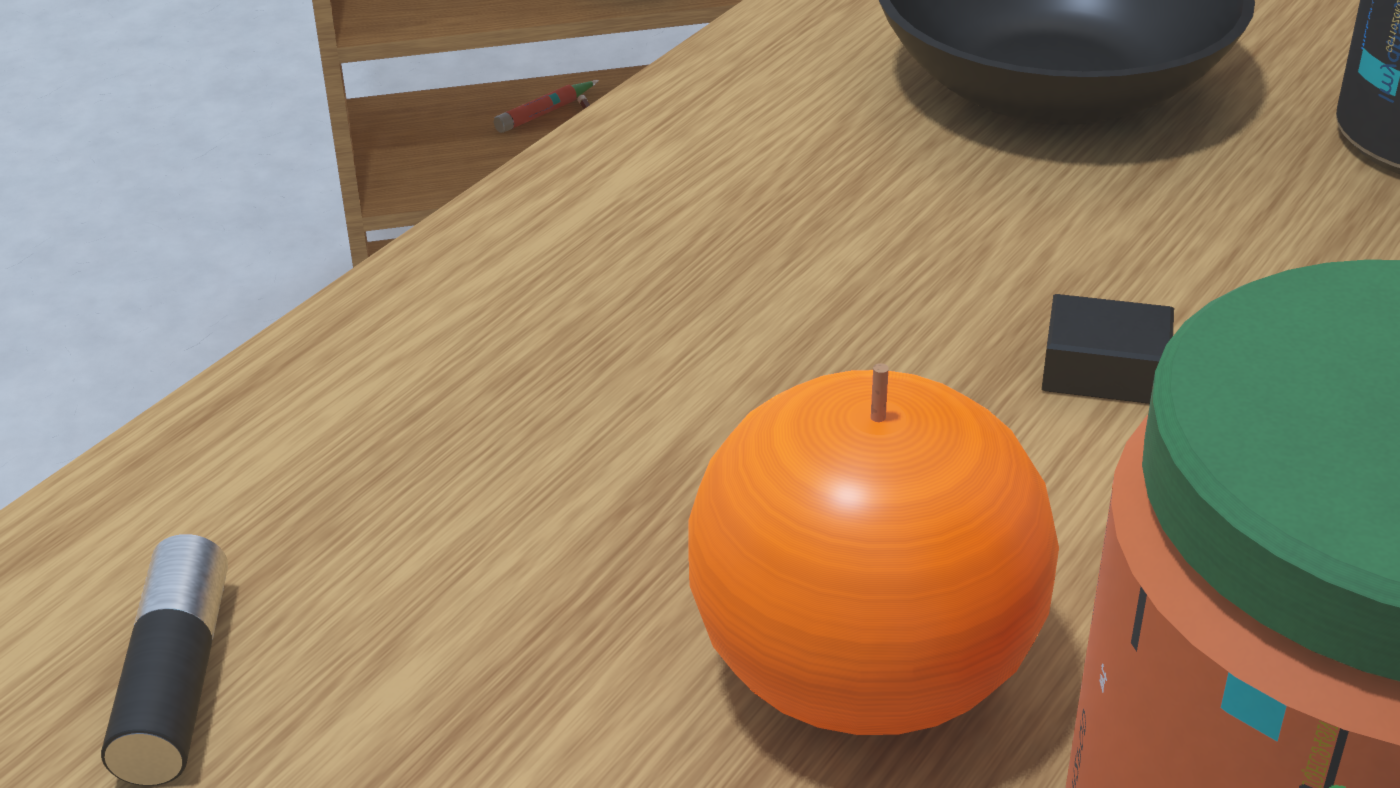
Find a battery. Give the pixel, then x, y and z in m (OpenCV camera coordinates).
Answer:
[166,662], at (-0.093, 0.047, 0.329)

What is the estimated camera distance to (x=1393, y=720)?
221 mm

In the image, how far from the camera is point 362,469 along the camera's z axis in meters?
0.391

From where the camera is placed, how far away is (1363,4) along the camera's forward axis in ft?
1.543

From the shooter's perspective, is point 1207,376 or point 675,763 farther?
point 675,763

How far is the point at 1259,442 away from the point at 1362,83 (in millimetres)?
273

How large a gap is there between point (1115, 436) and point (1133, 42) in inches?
6.81

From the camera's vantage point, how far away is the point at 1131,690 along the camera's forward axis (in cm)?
25.1

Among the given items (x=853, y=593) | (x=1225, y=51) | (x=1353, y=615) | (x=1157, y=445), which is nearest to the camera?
(x=1353, y=615)

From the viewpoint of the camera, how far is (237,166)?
227.3 centimetres

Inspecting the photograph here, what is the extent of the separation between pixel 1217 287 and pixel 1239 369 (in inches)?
7.95

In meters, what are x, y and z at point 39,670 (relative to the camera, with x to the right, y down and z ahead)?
(-0.122, 0.051, 0.347)

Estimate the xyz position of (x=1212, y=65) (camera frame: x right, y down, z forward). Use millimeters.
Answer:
(131, -84, 481)

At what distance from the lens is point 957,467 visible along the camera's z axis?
302 mm

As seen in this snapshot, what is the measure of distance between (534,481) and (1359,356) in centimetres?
18.7

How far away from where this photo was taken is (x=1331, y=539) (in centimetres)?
21.9

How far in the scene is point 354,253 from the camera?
182.9 centimetres
